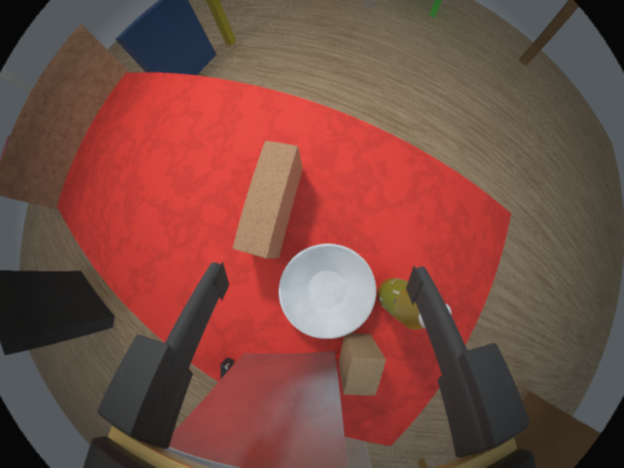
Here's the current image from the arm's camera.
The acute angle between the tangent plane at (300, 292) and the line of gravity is 53°.
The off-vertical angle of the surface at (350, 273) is 52°.
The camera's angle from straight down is 6°.
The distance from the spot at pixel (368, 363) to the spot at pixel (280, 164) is 26.2 cm.
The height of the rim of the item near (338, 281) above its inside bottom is 3.0 cm.
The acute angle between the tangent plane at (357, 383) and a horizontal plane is 0°.
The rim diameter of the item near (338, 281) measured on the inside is 12.6 cm.
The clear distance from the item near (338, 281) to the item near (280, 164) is 2.0 cm.
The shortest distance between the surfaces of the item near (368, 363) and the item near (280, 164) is 15.2 cm.
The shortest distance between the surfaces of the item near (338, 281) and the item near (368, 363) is 0.8 cm.
